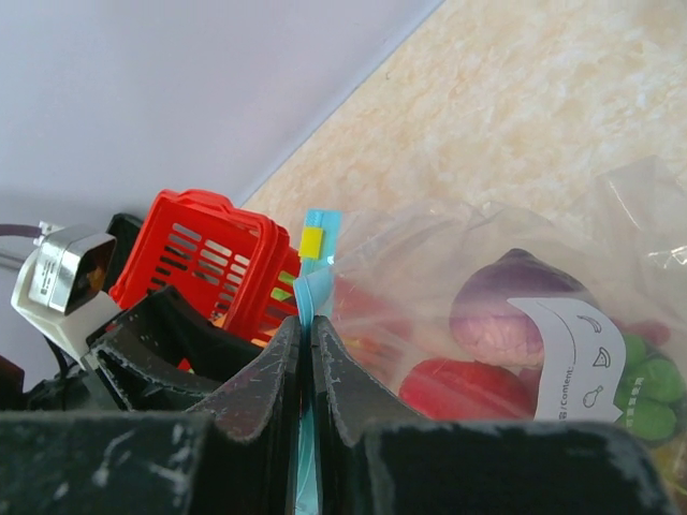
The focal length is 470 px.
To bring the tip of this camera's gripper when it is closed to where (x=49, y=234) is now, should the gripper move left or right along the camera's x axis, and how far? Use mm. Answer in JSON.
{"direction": "left", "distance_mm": 148}

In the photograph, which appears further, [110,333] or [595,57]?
[595,57]

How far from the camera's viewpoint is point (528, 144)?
1.675 feet

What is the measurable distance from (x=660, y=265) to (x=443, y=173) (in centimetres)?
27.3

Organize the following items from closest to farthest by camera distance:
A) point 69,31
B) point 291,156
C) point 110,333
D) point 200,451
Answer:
1. point 200,451
2. point 110,333
3. point 69,31
4. point 291,156

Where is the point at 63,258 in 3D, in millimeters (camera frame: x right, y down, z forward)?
(-146, 0, 234)

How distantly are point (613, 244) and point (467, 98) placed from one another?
11.19 inches

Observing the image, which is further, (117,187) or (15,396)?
(117,187)

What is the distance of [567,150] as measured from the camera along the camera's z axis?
477mm

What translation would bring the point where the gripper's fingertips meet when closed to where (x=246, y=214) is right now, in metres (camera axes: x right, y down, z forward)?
(-0.072, -0.059, 0.249)

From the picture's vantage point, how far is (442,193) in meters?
0.573

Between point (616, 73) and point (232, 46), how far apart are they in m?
0.541

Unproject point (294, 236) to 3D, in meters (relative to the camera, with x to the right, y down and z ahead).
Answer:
(-0.083, -0.035, 0.780)

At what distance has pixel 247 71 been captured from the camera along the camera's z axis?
2.521ft

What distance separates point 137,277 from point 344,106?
44.6cm

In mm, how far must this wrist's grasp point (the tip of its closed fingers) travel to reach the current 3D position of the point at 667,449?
279

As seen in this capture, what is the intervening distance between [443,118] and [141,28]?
0.471 meters

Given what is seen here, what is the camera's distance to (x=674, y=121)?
0.413 meters

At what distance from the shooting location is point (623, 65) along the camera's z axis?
1.521 ft

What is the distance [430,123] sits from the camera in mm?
632

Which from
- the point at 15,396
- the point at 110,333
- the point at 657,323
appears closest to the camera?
the point at 110,333

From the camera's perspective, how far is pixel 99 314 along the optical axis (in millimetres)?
263

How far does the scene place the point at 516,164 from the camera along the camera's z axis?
20.21 inches

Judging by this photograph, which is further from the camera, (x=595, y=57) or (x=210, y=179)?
(x=210, y=179)

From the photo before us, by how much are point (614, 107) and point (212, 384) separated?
44.6 cm

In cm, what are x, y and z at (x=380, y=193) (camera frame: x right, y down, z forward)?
(5.1, -9.0, 65.7)

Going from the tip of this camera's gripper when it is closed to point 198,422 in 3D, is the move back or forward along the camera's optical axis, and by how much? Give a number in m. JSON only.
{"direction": "back", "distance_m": 0.111}
